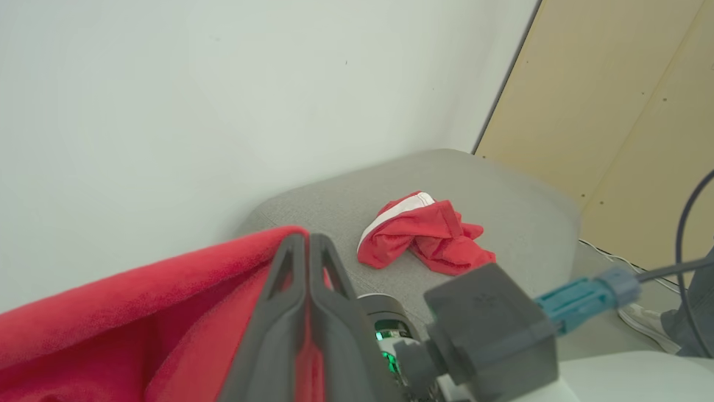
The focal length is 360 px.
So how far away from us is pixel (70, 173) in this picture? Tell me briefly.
The distance between the lens and pixel (70, 173) is 0.405 metres.
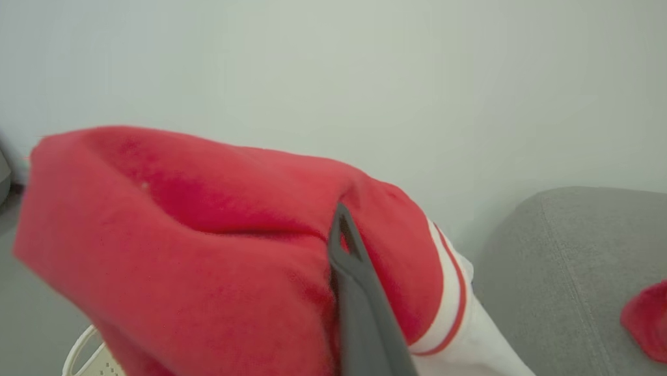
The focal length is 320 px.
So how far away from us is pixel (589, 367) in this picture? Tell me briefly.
The distance between the lens and pixel (589, 367) is 0.246 metres.
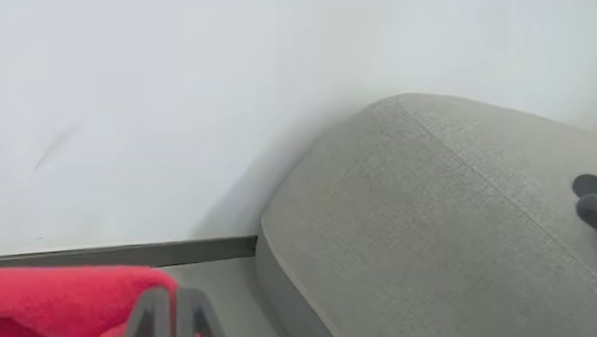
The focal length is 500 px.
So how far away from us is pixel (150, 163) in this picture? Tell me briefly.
The distance between the lens and pixel (150, 163) is 0.491 metres.
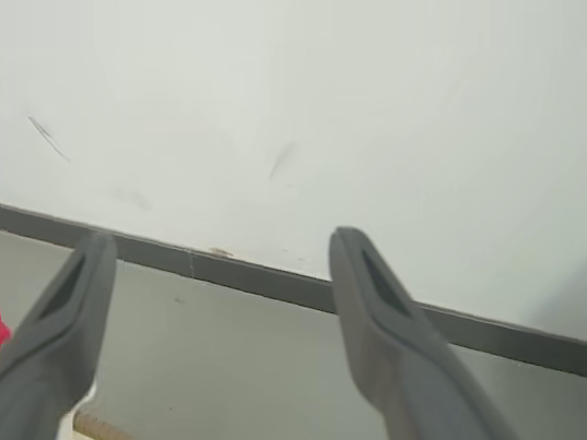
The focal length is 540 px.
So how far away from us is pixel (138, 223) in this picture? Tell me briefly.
The distance between the lens and pixel (138, 223) is 0.548 metres.
